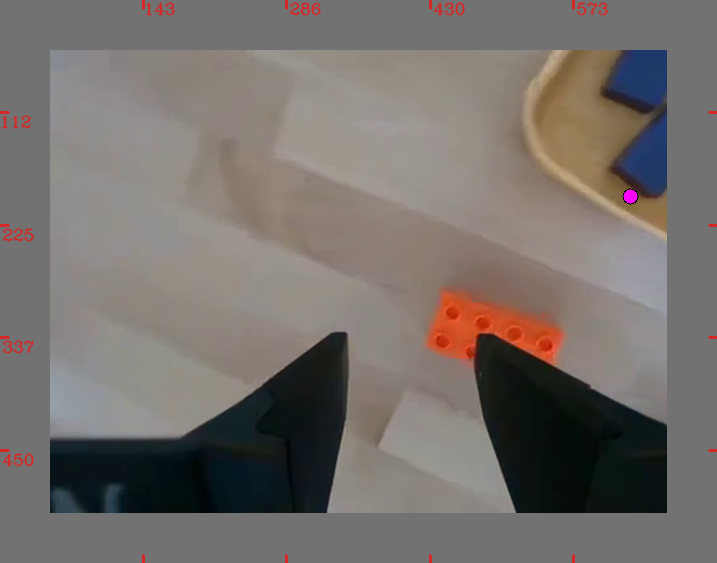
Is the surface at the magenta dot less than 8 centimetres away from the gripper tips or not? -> no
